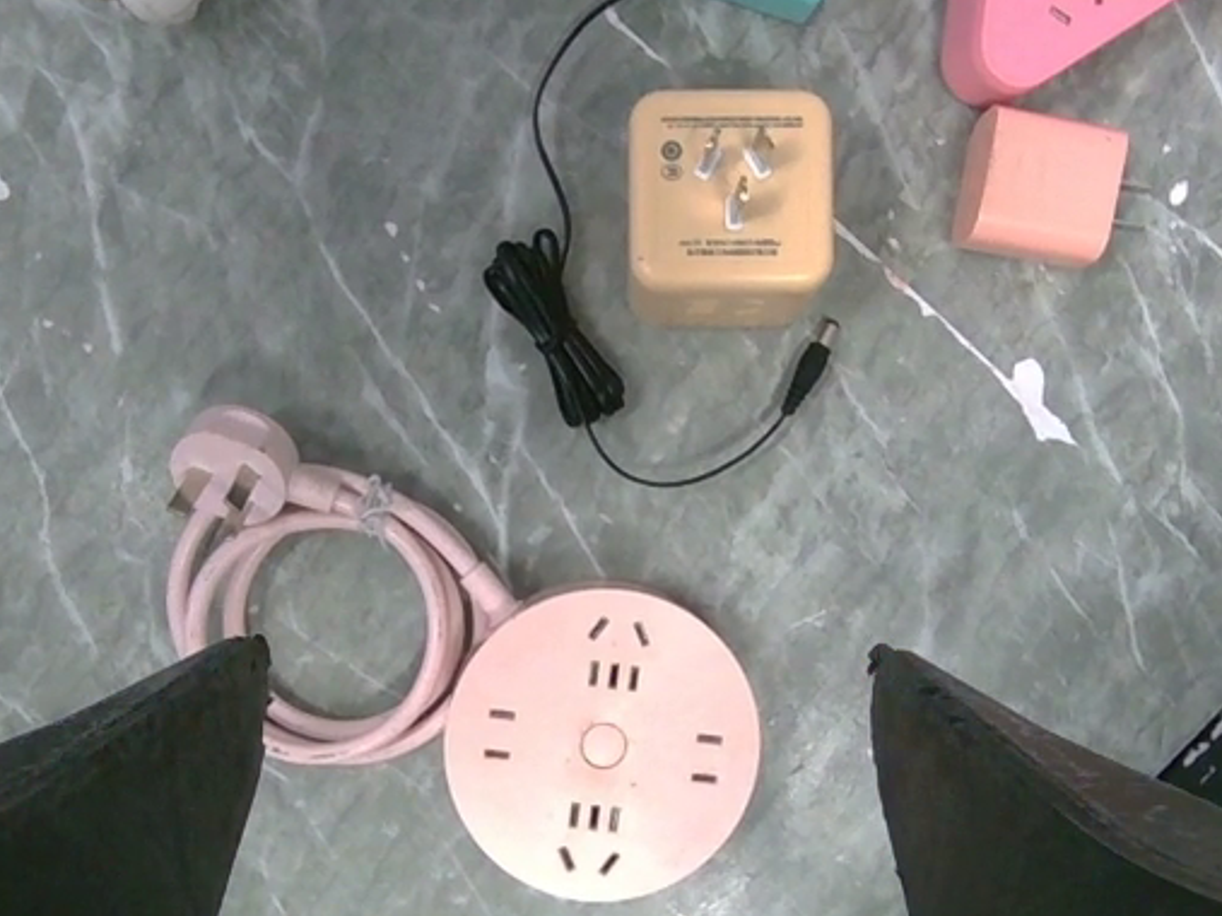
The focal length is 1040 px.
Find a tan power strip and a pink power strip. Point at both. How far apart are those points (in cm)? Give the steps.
Tan power strip: pixel (733, 150), depth ~ 28.9 cm
Pink power strip: pixel (1040, 8), depth ~ 31.0 cm
Difference across the image ~ 10.8 cm
Depth difference = 31.0 - 28.9 = 2.1 cm
Straight-line distance = sqrt(difference across the image**2 + depth difference**2) = sqrt(10.8**2 + 2.1**2) = 11.0 cm
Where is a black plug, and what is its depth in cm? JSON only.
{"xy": [811, 362], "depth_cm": 34.4}
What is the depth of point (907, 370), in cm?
35.1
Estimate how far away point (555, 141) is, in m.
0.346
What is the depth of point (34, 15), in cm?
34.4
